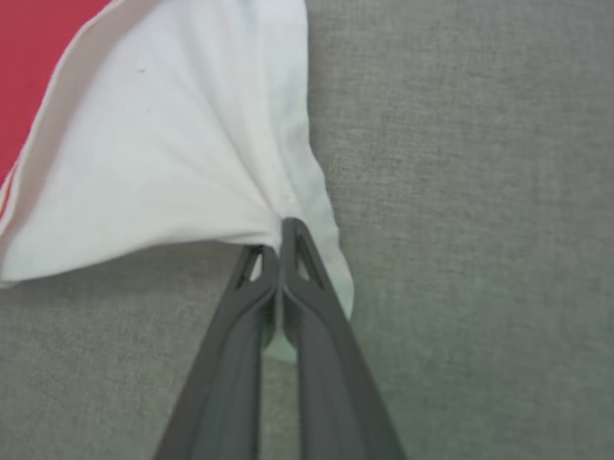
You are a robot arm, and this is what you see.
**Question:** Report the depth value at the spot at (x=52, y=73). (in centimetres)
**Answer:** I'd say 16 centimetres.

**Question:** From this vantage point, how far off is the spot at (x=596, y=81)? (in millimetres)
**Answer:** The spot at (x=596, y=81) sits about 144 millimetres away.

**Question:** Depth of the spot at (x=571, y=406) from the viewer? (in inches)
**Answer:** It's roughly 5 inches from the lens.

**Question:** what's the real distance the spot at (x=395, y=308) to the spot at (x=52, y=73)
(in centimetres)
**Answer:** The distance is about 17 centimetres.

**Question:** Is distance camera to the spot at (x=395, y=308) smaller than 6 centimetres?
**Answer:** no

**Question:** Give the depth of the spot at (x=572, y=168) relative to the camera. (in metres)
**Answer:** Approximately 0.14 metres.

